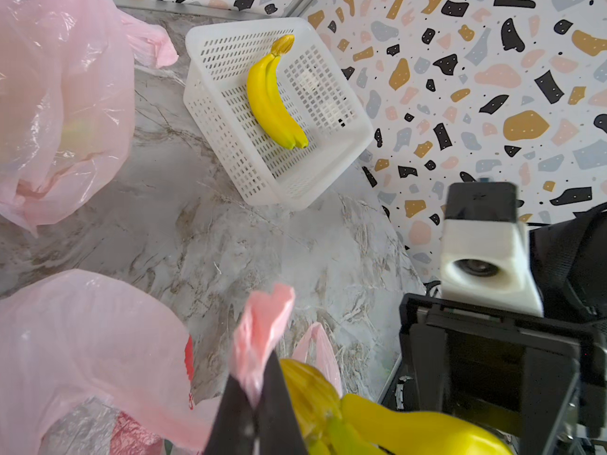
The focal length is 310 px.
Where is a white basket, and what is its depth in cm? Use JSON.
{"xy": [237, 38], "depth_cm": 48.6}
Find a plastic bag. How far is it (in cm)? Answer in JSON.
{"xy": [6, 36], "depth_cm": 20.6}
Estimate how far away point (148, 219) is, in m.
0.39
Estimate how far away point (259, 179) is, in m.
0.41
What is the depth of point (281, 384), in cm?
7.6
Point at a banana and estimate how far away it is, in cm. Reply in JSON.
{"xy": [274, 118], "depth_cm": 54.7}
